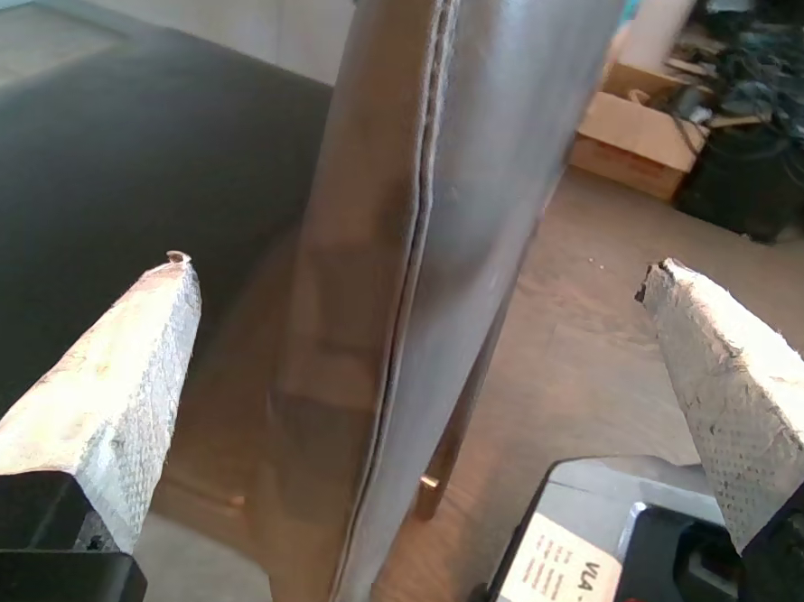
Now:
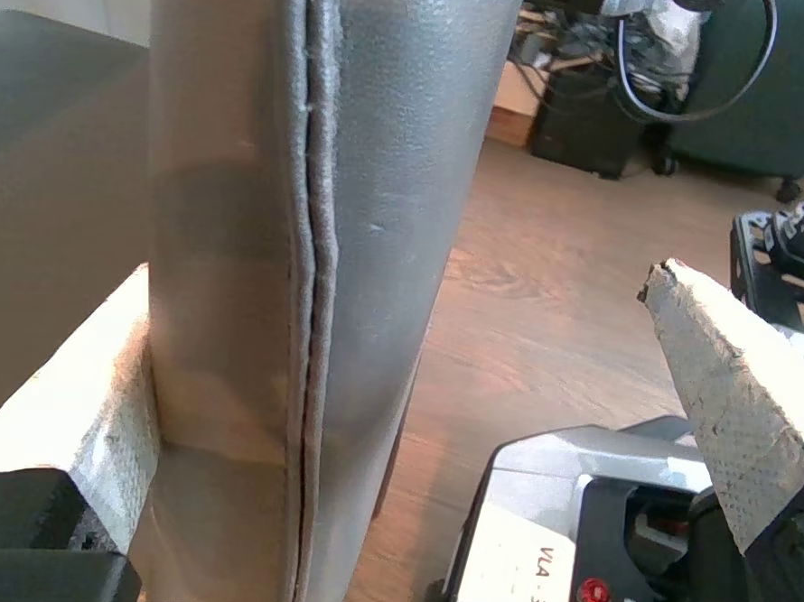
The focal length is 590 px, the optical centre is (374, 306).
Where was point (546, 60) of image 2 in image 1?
[706, 115]
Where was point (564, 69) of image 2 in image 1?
[726, 126]
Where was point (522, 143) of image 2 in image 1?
[668, 197]
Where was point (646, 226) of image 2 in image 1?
[799, 298]
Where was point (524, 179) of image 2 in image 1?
[667, 234]
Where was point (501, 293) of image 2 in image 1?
[642, 352]
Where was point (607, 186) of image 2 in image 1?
[756, 249]
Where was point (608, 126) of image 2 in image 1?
[768, 189]
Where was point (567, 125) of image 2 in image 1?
[723, 184]
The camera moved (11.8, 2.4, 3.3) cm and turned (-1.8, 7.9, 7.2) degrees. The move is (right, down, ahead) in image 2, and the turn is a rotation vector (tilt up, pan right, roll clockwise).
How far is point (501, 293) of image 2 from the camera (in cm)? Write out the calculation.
Match in image 1: (642, 352)
Lens distortion: small
With the camera's turn undone = (642, 352) rotated by (1.8, -7.9, -7.2) degrees = (551, 304)
Shift in x = 551 - 501 = 50 px
Pixels from centre = 551 - 374 = 177 px
Depth = (focal length * move right - pixels from centre * move ahead) / shift = (590 * 11.8 - 177 * 3.3) / 50 = (6962 - 584.1) / 50 = 6377.9 / 50 = 127.6 cm
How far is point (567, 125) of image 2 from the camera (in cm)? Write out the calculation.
Match in image 1: (723, 184)
Lens distortion: small
With the camera's turn undone = (723, 184) rotated by (1.8, -7.9, -7.2) degrees = (606, 138)
Shift in x = 606 - 567 = 39 px
Pixels from centre = 606 - 374 = 232 px
Depth = (focal length * move right - pixels from centre * move ahead) / shift = (590 * 11.8 - 232 * 3.3) / 39 = (6962 - 765.6) / 39 = 6196.4 / 39 = 158.9 cm
